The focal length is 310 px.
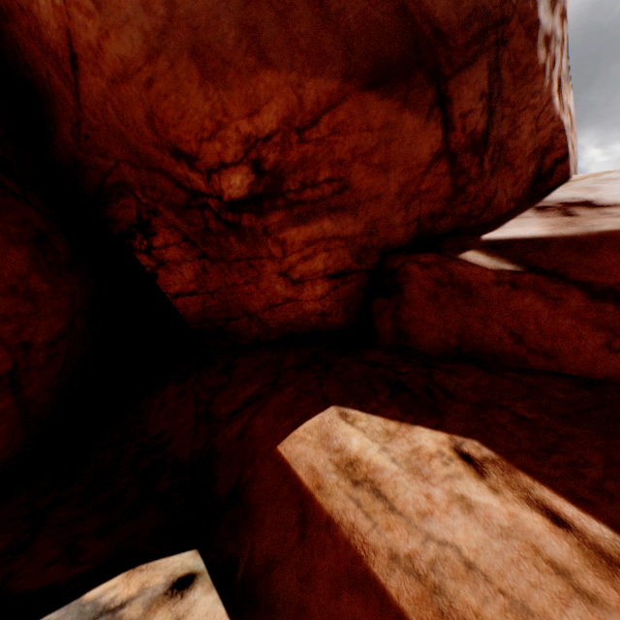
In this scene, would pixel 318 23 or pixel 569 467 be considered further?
pixel 318 23

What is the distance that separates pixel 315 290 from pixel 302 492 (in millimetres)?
3355

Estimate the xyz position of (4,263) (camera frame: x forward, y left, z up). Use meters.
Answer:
(4.14, 4.08, 0.61)

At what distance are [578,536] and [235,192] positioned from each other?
568 centimetres

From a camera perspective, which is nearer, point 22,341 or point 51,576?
point 51,576

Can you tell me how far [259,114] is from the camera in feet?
14.2

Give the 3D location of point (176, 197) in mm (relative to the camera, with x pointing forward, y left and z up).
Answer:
(5527, 2375, 2012)

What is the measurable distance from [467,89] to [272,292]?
468cm

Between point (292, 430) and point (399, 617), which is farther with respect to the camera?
point (292, 430)

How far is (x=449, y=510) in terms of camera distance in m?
3.09

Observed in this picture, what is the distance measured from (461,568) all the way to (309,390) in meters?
2.64

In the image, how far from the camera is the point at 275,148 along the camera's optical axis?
4547mm

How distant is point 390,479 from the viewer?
343 cm

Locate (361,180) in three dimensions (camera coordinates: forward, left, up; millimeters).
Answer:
(5047, -844, 2105)

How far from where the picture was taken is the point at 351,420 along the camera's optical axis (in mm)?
4160

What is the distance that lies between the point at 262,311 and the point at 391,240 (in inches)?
120

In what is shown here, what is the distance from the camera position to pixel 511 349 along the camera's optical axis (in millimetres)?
4598

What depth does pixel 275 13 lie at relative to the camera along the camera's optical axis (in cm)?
411

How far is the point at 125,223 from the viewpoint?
237 inches

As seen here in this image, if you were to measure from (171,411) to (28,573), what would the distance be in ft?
9.32

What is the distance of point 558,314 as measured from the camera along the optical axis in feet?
14.4

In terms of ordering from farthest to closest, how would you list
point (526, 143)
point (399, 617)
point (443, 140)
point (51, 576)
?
1. point (526, 143)
2. point (443, 140)
3. point (51, 576)
4. point (399, 617)

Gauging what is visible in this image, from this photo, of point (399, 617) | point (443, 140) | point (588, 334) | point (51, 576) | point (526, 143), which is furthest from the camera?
point (526, 143)
